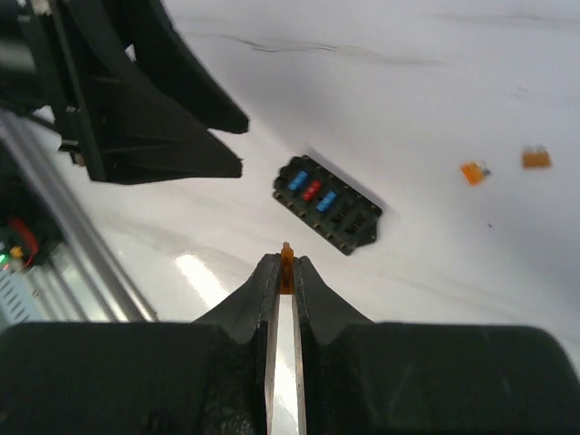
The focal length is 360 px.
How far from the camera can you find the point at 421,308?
0.984 ft

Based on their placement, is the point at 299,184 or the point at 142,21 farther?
the point at 299,184

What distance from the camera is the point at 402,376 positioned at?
0.031m

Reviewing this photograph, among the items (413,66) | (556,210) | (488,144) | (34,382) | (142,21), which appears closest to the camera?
(34,382)

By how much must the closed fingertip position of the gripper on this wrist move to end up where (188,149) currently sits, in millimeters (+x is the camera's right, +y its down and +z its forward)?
(-54, -59, 55)

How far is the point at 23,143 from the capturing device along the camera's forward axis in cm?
47.3

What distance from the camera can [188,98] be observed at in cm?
24.3

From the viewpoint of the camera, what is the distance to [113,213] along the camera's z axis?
1.341ft

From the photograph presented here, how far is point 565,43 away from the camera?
301 mm

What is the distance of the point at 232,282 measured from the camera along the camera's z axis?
351 millimetres

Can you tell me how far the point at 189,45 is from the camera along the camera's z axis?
41.6 centimetres

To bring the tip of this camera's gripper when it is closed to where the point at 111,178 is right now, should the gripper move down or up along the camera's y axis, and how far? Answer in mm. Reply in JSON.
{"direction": "up", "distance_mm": 42}

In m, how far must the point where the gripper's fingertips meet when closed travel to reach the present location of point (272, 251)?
0.197

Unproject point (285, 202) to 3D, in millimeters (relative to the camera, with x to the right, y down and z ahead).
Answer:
(-6, -16, 334)

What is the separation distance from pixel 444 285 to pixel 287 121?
0.214 metres

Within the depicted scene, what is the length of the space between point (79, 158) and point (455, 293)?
0.288 metres

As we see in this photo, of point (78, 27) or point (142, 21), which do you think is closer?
point (78, 27)

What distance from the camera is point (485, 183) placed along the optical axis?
30.1 centimetres

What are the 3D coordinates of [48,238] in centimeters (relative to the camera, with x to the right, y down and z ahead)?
(-28.9, 2.2, 41.7)

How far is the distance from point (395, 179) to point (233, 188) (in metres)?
0.161

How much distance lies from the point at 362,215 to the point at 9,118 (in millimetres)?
511

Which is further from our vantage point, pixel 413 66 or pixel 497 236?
pixel 413 66

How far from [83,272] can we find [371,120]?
1.177 feet

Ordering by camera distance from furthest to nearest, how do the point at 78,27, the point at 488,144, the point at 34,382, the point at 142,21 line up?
1. the point at 488,144
2. the point at 142,21
3. the point at 78,27
4. the point at 34,382

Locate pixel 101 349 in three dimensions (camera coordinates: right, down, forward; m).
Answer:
(-0.017, 0.012, 0.032)

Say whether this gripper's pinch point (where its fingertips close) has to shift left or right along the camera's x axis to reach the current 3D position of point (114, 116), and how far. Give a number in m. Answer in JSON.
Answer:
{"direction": "left", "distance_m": 0.087}

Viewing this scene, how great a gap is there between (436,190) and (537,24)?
0.170 m
